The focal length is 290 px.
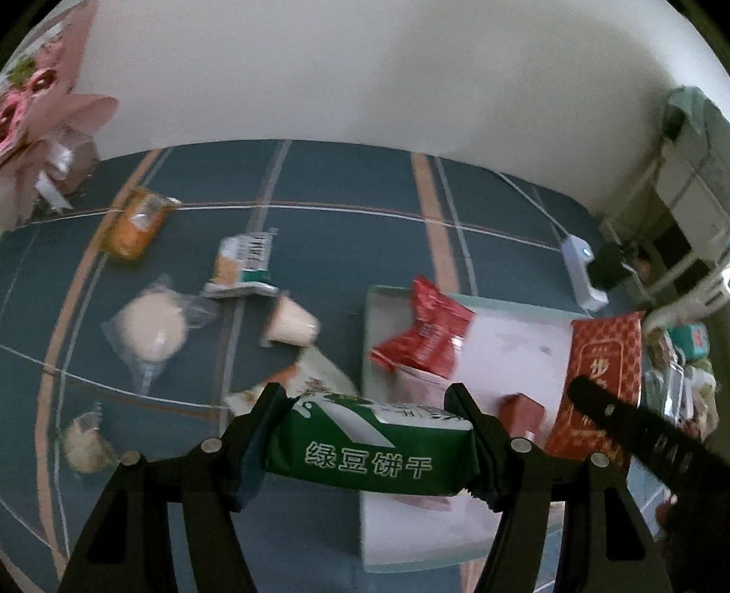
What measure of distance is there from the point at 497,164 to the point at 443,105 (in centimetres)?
15.5

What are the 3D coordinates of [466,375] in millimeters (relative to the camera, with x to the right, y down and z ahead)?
(95, 72, 253)

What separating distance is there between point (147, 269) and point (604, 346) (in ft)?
1.320

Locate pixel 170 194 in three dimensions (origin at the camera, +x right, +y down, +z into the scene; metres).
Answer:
(-0.254, -0.138, 0.306)

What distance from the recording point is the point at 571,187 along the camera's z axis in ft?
1.545

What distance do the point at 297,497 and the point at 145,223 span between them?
301 mm

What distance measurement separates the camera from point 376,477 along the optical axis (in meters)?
0.077

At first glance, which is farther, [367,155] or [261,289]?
[367,155]

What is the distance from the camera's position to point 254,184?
333 millimetres

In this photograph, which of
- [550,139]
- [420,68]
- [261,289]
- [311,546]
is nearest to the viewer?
[311,546]

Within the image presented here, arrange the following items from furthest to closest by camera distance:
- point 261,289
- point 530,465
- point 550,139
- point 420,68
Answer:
1. point 550,139
2. point 420,68
3. point 261,289
4. point 530,465

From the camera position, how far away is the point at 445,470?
0.257 feet

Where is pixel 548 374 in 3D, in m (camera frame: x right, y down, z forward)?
(0.203, 0.083, 0.270)

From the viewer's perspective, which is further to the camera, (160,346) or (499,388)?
(499,388)

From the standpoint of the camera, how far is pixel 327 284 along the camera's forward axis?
0.278 metres

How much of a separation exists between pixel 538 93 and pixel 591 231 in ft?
0.970

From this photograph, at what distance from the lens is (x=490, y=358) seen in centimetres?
26.6

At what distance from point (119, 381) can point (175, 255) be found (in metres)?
0.145

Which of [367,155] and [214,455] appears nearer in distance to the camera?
[214,455]

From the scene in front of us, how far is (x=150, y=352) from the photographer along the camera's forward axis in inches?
7.16

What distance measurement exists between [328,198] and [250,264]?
141mm

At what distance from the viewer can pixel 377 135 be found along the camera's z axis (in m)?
0.405

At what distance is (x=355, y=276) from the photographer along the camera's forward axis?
0.287m
